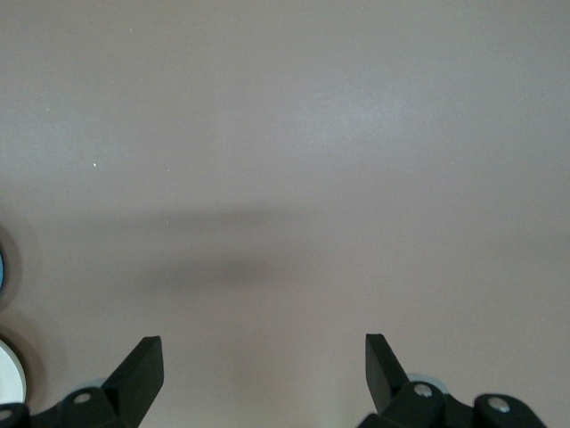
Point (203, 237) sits 55.7 cm from the camera.
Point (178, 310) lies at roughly 57.8 cm from the camera.
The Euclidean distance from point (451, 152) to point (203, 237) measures 41.2 cm.
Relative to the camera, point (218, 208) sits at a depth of 54.9 cm.
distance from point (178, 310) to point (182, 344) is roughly 6.2 cm
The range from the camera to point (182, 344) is 58.9 cm.
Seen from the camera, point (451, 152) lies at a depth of 52.7 cm.
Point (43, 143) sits 53.8 cm from the camera.
